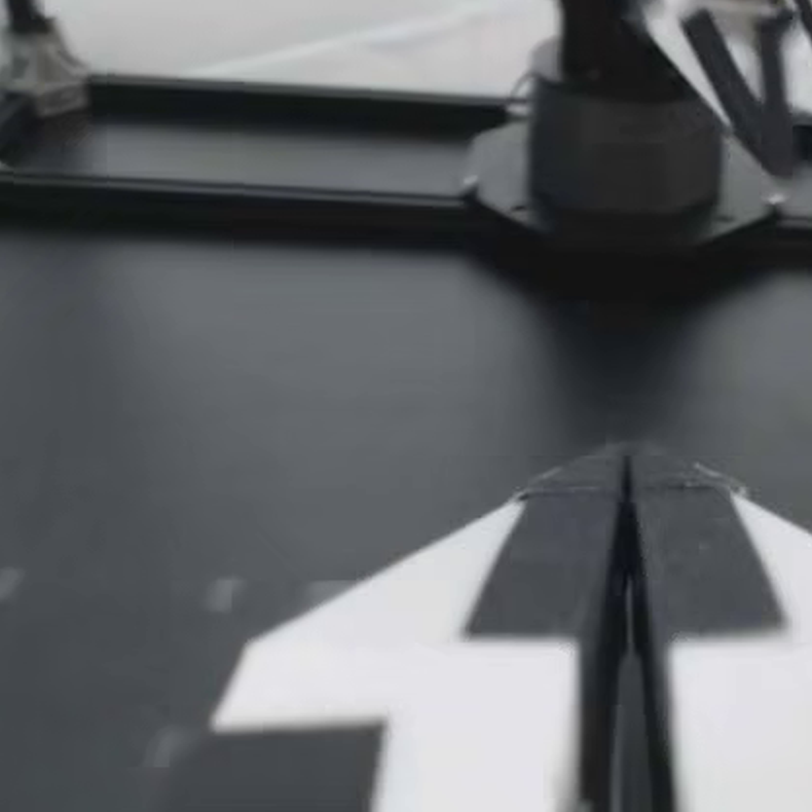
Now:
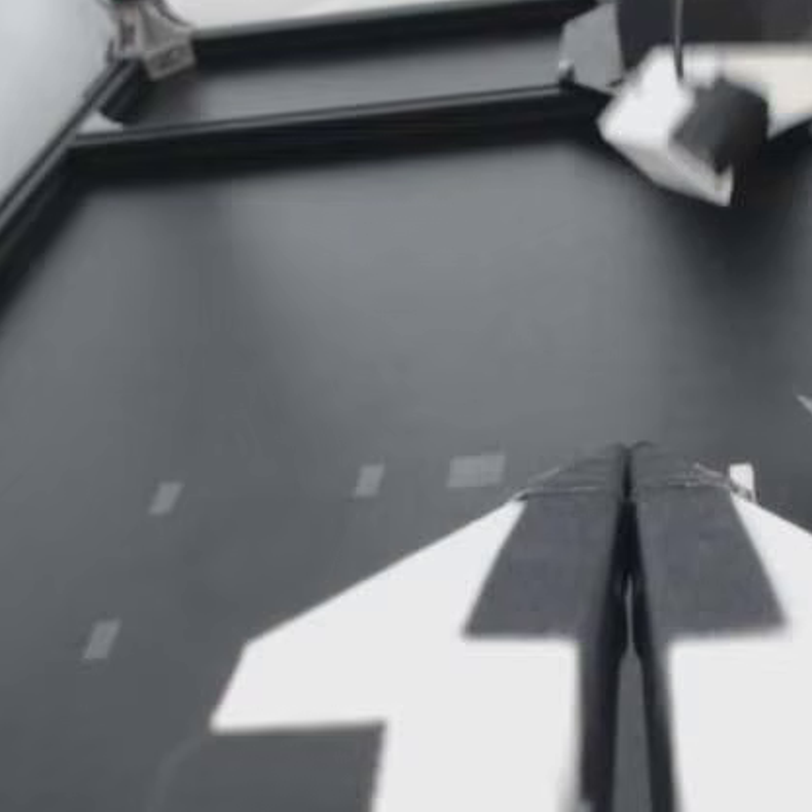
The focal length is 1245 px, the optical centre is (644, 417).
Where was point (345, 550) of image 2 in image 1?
[188, 666]
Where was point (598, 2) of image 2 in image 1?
[509, 119]
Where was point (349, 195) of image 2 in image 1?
[233, 278]
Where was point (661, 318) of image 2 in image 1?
[536, 458]
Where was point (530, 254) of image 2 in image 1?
[412, 370]
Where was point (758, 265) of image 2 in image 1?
[636, 417]
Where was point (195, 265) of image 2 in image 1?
[61, 329]
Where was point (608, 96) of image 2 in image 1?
[512, 219]
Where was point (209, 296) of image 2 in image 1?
[72, 366]
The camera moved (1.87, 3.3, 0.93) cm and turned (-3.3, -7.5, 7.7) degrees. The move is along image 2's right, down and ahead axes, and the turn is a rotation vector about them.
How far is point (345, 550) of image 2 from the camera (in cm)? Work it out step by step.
Same point in image 1: (188, 666)
Lens distortion: small
Without the rotation = (188, 666) rotated by (3.3, 7.5, -7.7) degrees = (399, 630)
Parallax in y = 630 − 550 = 80 px
Pixels from centre = 630 − 417 = 213 px
Depth = (focal length × move down − pixels from centre × move ahead) ÷ parallax = (1245 × 3.3 − 213 × 0.93) ÷ 80 = (4108.5 − 198.09) ÷ 80 = 3910.41 ÷ 80 = 48.9 cm
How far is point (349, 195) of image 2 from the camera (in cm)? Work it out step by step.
Same point in image 1: (233, 278)
Lens distortion: small
Without the rotation = (233, 278) rotated by (3.3, 7.5, -7.7) degrees = (386, 255)
Parallax in y = 255 − 195 = 60 px
Pixels from centre = 255 − 417 = -162 px
Depth = (focal length × move down − pixels from centre × move ahead) ÷ parallax = (1245 × 3.3 − (-162) × 0.93) ÷ 60 = (4108.5 − (-150.66)) ÷ 60 = 4259.16 ÷ 60 = 71.0 cm
